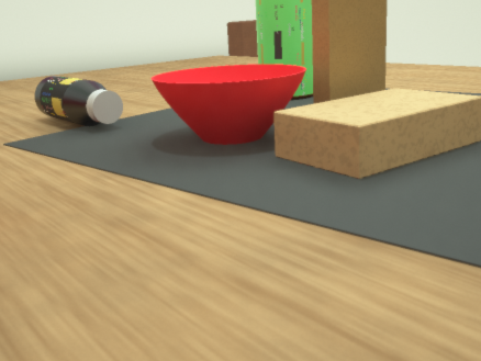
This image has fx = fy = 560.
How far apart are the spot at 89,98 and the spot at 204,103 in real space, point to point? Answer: ~15.3 cm
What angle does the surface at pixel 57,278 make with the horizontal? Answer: ~0°
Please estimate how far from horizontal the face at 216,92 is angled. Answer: ~64°
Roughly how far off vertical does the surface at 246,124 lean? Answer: ~38°
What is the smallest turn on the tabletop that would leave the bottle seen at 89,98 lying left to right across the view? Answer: ~50°
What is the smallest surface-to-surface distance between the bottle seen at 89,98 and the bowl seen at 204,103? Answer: ~6.3 cm
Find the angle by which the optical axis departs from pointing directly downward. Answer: ~73°
